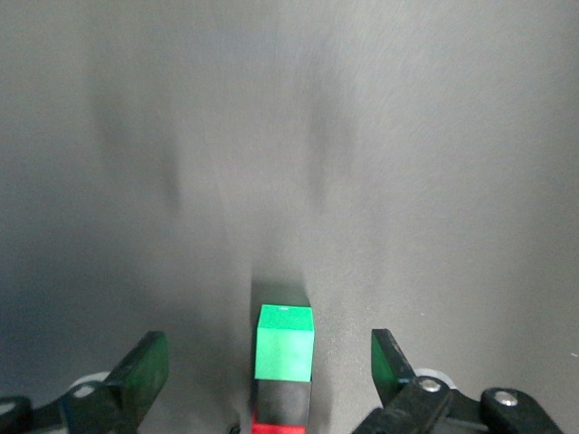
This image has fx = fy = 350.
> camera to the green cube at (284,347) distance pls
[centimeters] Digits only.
20.9
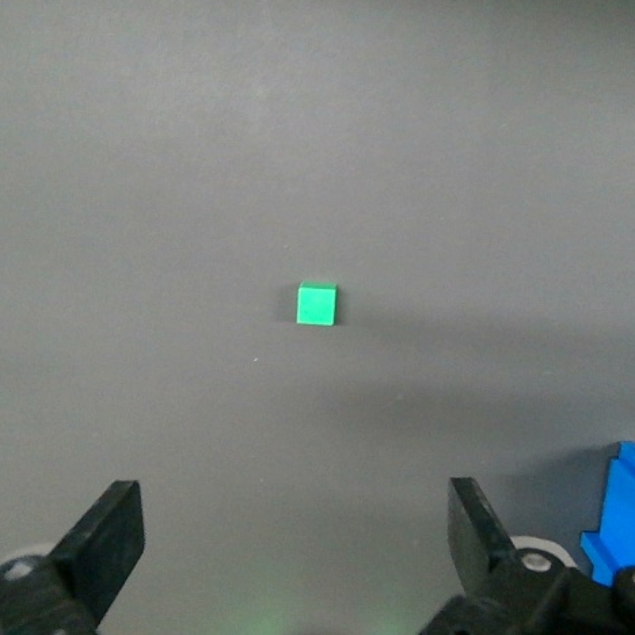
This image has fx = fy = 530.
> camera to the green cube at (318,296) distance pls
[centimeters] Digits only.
51.2
